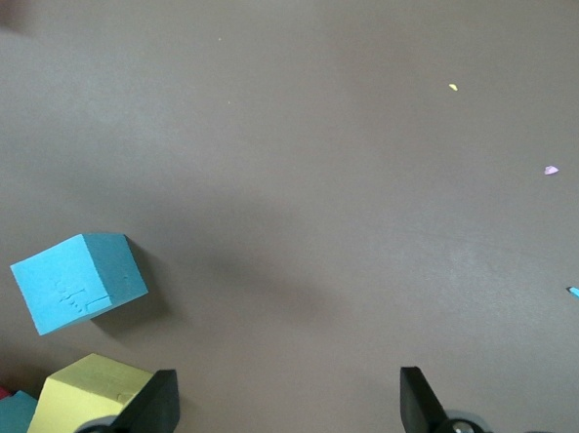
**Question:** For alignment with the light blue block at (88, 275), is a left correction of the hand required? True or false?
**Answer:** True

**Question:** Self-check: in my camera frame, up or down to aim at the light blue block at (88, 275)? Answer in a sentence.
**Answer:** To face the light blue block at (88, 275) head-on, the arm should shift in its camera frame up.

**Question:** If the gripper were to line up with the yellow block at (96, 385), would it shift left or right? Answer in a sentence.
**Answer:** The side of the gripper that the yellow block at (96, 385) is on is the left.

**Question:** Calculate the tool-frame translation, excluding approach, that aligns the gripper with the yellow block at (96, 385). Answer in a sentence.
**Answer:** In the tool frame, pointing the fingers straight at the yellow block at (96, 385) calls for a shift of 159 mm to the left and 73 mm down.

